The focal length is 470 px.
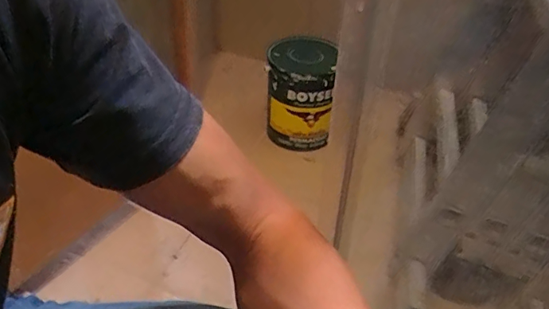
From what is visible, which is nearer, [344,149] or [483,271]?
[483,271]

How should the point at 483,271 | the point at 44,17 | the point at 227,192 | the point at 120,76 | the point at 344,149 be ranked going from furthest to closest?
1. the point at 344,149
2. the point at 483,271
3. the point at 227,192
4. the point at 120,76
5. the point at 44,17

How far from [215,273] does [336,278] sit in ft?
1.918

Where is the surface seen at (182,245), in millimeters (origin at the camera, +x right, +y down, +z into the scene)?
(-165, 164, 852)

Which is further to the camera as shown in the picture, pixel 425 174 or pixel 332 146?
pixel 332 146

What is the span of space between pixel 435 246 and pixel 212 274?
1.256ft

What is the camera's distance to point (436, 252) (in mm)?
792

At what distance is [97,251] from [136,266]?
0.079 meters

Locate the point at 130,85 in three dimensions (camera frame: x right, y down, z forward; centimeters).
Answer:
(-7.6, -3.7, 25.1)

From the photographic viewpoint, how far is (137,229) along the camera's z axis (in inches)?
34.66

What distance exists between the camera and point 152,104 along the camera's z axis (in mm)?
261

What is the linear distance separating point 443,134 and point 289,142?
1.183ft

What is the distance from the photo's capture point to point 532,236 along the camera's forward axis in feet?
2.189

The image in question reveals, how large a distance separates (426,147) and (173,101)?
2.321ft

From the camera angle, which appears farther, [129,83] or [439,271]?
[439,271]

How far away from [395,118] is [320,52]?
0.684ft

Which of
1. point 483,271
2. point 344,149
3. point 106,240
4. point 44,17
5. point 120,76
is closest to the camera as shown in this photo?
point 44,17

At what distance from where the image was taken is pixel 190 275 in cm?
84.1

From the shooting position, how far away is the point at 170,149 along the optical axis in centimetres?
26.1

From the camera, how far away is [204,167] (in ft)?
0.912

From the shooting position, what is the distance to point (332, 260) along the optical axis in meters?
0.286

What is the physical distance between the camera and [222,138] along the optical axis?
0.985 feet

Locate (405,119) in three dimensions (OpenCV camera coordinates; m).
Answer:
(0.264, -0.070, 0.956)
